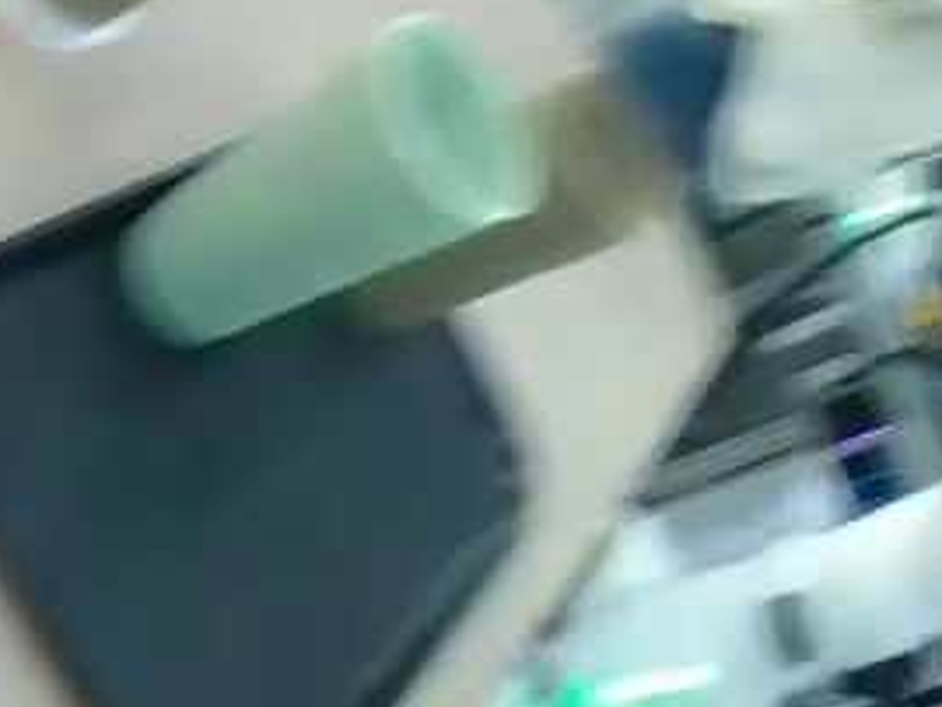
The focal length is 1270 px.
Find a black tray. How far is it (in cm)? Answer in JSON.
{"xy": [239, 533], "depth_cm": 54.5}
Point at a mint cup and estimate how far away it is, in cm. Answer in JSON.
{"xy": [404, 152], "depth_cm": 44.5}
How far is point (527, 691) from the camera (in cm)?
91.5
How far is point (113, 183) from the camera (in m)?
0.57
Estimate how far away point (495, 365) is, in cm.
75.3
